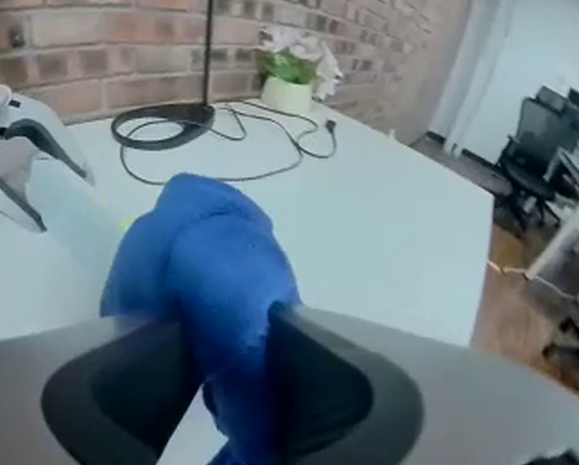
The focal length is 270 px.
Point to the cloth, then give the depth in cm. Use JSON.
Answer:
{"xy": [208, 263], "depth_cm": 9.6}

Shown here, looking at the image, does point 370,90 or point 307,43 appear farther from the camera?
point 370,90

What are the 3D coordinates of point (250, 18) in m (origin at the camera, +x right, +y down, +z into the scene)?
(-0.074, -0.474, 0.480)

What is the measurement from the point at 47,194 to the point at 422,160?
0.70 m

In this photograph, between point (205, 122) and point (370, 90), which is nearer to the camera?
point (205, 122)

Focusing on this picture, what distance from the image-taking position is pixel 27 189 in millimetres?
190

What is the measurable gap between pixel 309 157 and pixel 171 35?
35.1 centimetres

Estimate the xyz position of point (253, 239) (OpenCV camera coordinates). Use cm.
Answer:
(-1.4, 0.3, 10.5)

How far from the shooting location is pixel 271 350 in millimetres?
103

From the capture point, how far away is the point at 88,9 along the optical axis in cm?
24.4

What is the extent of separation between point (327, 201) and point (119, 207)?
0.28 metres

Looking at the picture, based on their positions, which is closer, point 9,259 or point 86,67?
point 9,259

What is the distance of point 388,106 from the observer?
1.58 meters

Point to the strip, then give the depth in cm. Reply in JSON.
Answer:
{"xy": [74, 218], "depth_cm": 19.6}

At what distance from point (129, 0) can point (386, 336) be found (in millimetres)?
523

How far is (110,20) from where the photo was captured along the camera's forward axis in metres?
0.28

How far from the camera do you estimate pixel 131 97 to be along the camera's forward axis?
40.5 cm

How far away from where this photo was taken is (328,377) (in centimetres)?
7.8

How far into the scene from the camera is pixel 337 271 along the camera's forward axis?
303 millimetres
